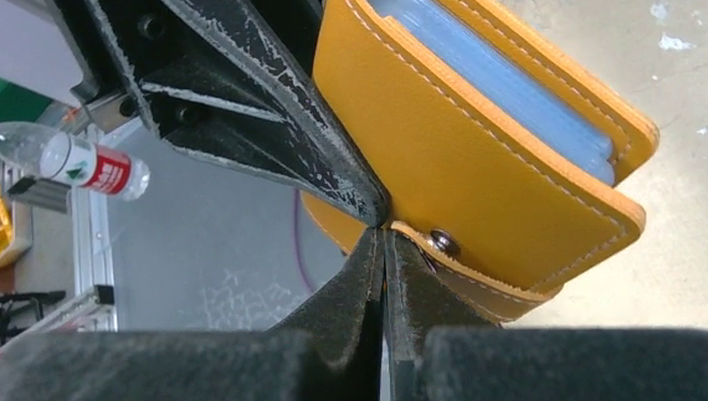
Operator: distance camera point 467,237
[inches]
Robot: About 4.8 inches.
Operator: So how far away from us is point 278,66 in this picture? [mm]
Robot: Its depth is about 129 millimetres.
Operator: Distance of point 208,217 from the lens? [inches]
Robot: It's roughly 28.5 inches from the lens.
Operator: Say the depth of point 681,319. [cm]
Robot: I'd say 40.0 centimetres.
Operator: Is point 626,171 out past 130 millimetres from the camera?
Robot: No
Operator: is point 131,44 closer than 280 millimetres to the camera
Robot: Yes
